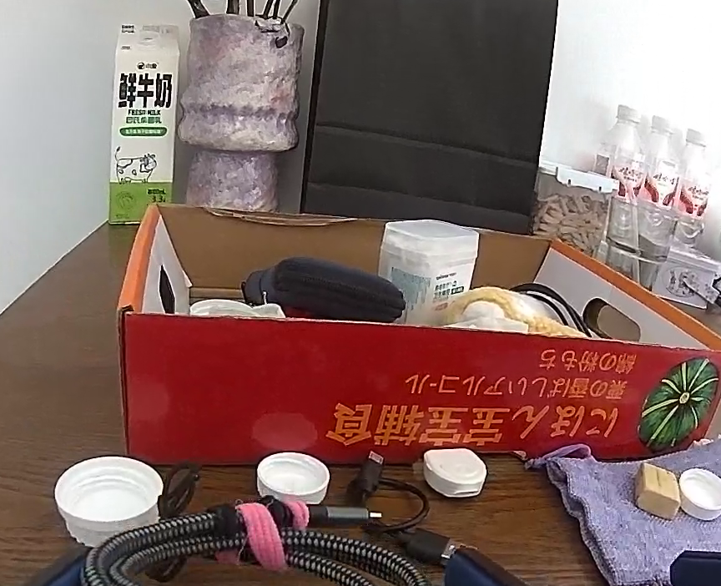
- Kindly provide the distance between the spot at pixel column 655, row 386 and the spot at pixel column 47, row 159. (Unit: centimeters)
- 74.9 centimeters.
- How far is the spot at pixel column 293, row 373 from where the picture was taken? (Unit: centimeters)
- 25.1 centimeters.
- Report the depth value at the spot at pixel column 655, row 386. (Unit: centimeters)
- 30.6 centimeters.
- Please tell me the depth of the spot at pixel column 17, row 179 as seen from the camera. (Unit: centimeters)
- 74.2 centimeters.
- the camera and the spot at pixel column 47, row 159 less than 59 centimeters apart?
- No.
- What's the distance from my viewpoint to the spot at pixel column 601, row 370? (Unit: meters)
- 0.291 meters.
